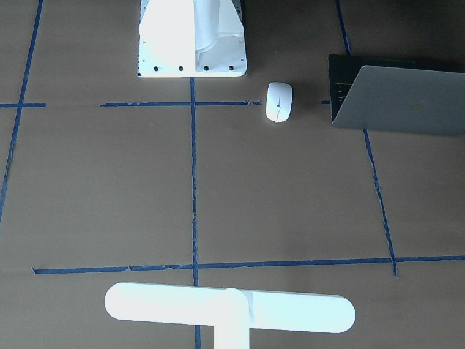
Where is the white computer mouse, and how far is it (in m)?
(278, 108), 0.973 m
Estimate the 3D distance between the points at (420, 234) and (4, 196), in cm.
87.3
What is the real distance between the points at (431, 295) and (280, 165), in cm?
40.5
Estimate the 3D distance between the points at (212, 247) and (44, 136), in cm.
45.6
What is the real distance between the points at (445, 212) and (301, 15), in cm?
63.2
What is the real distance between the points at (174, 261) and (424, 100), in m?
0.598
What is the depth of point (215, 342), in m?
0.435
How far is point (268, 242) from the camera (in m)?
0.865
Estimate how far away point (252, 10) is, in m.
1.128
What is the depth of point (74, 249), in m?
0.841
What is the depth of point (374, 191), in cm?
92.2
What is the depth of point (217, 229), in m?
0.872
